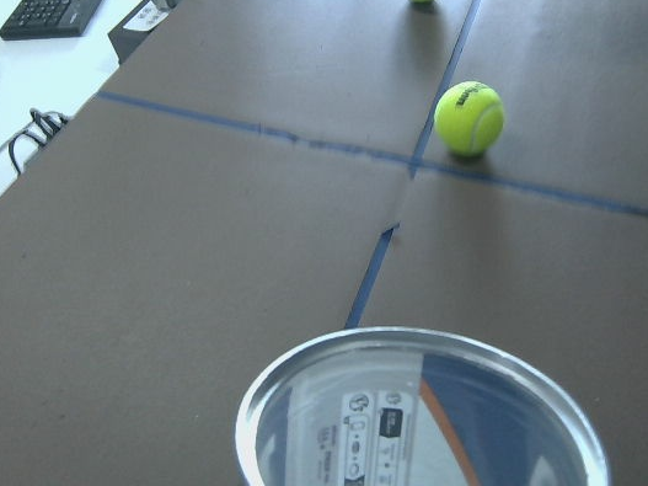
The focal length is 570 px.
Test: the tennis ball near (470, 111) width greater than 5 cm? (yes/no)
Yes.
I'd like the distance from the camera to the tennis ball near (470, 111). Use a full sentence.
Measured from the camera, the tennis ball near (470, 111) is 54.0 cm away.
